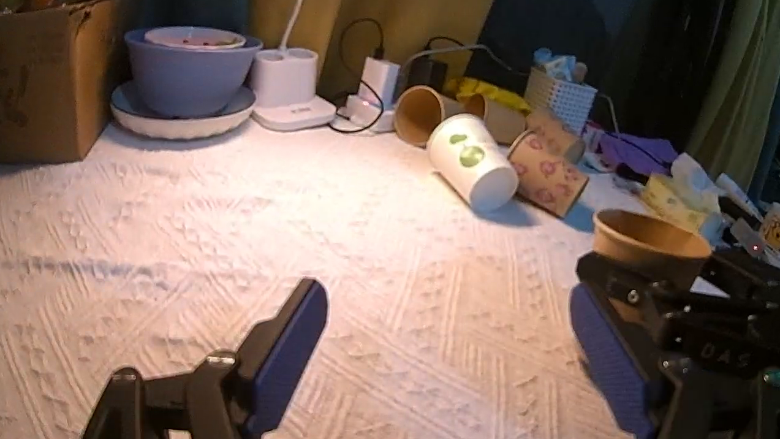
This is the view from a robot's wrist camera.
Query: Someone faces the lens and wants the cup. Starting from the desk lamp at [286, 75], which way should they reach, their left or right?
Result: left
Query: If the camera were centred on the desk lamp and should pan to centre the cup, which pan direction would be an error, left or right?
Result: left
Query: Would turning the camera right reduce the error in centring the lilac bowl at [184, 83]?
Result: no
